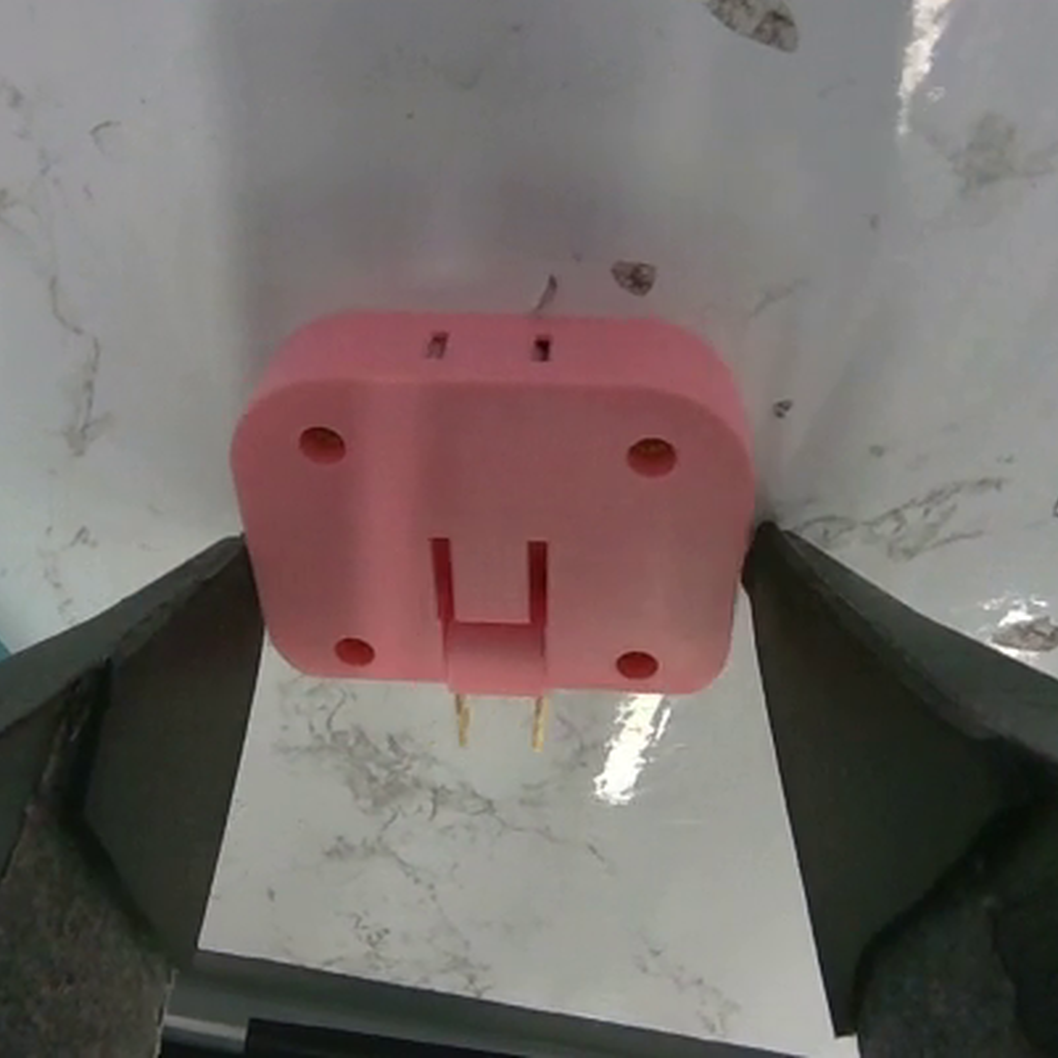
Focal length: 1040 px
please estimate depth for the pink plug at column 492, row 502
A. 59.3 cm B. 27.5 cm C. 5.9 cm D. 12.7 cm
D
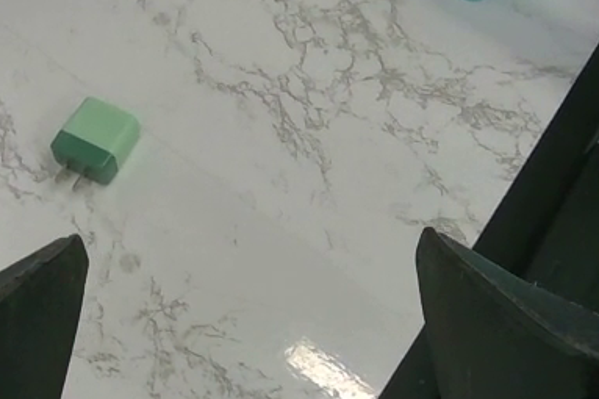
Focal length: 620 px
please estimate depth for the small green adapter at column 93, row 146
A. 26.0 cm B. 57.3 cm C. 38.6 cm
C
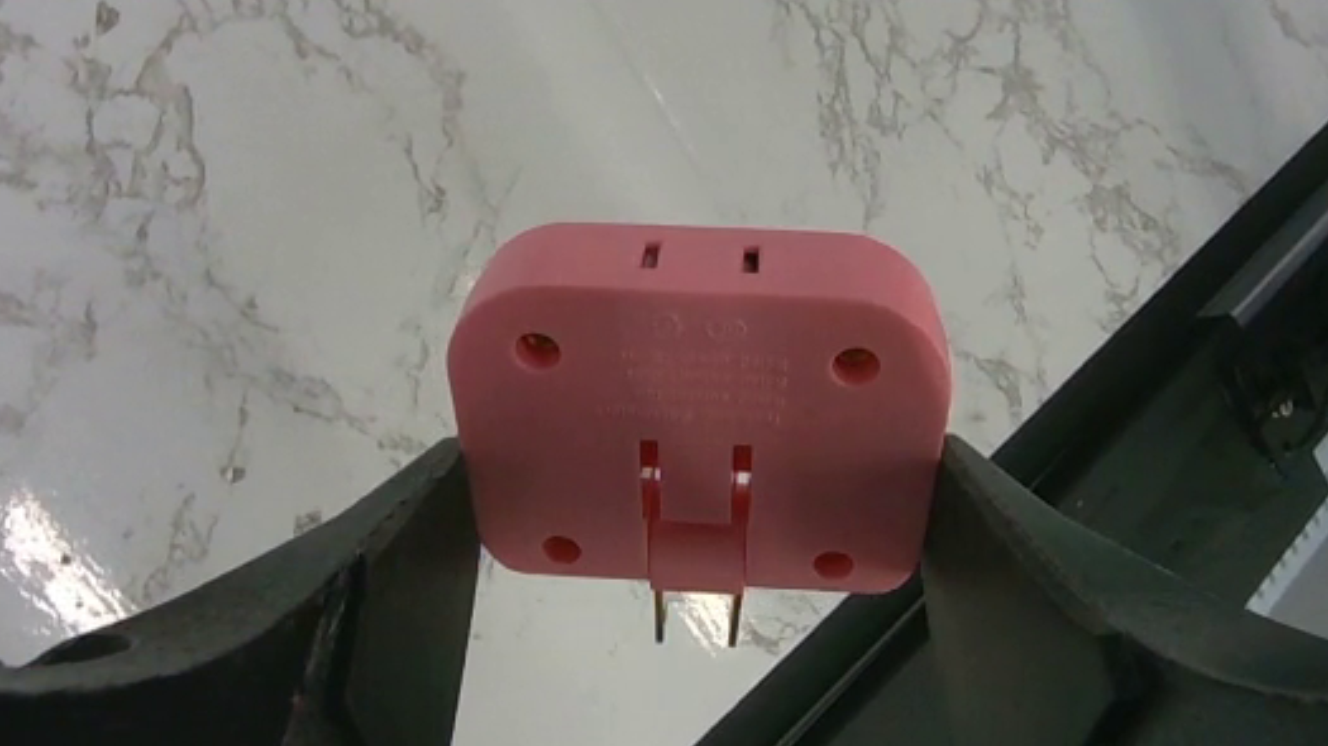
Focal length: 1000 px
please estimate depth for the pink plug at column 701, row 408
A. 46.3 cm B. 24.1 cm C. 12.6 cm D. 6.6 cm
C
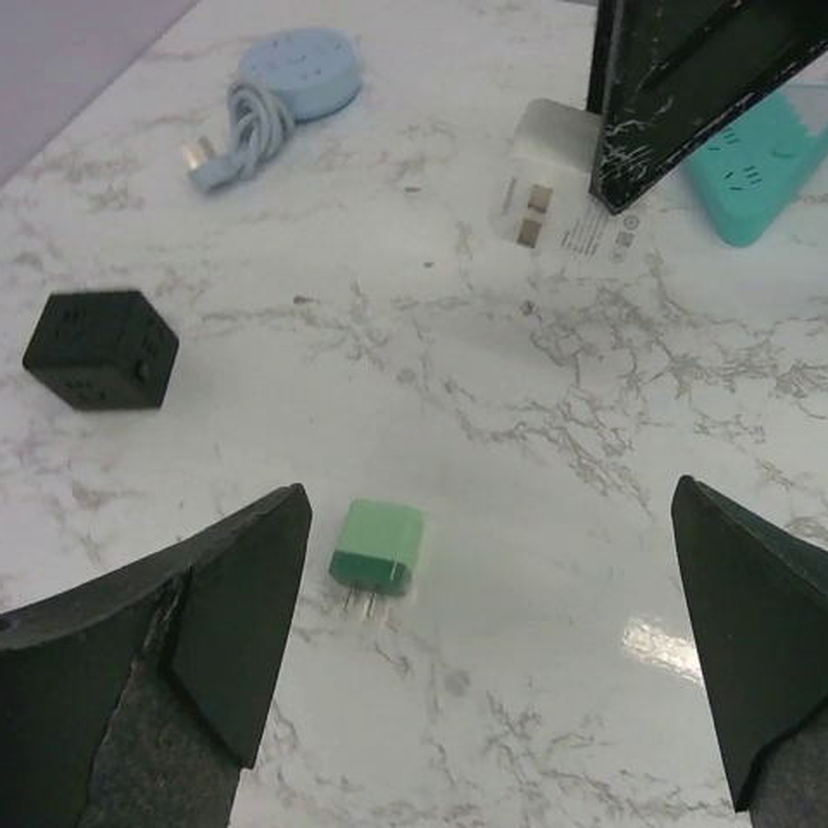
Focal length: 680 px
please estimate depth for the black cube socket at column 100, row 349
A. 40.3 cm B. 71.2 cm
A
